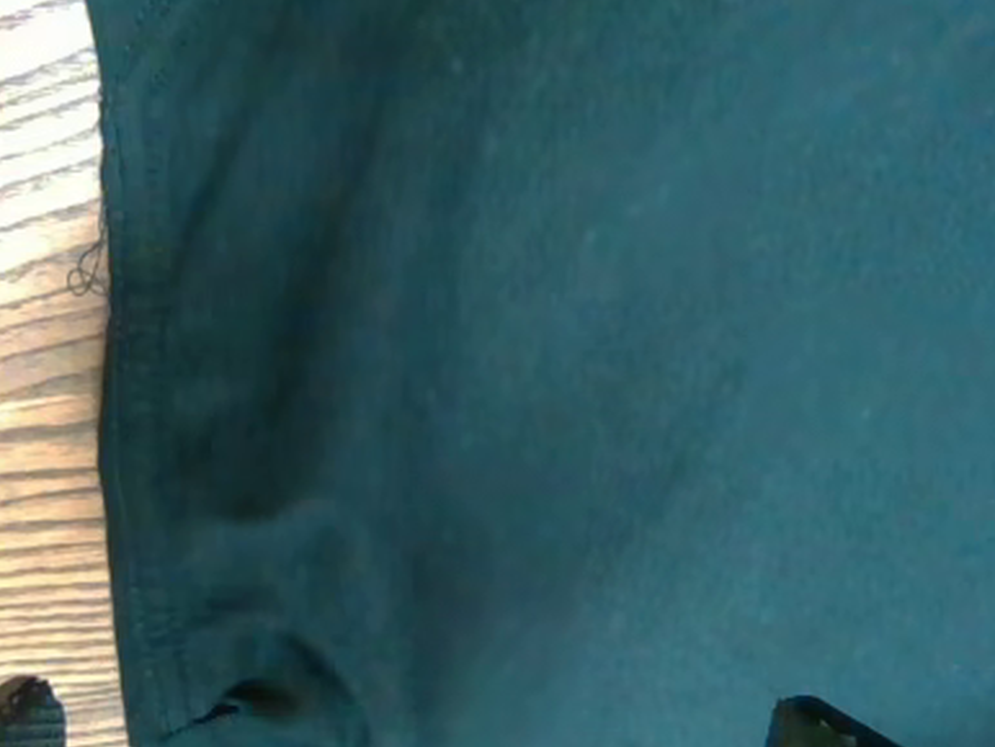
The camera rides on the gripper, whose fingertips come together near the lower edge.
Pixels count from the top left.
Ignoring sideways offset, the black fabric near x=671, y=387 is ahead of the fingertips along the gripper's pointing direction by 9.7 centimeters.
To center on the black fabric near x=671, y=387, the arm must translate right.
